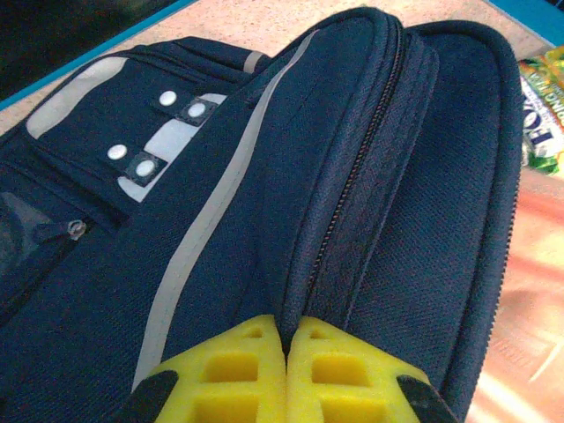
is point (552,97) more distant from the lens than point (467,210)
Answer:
Yes.
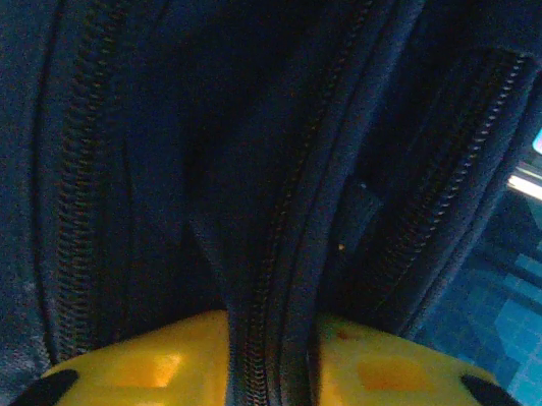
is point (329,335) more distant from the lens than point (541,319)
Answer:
No.
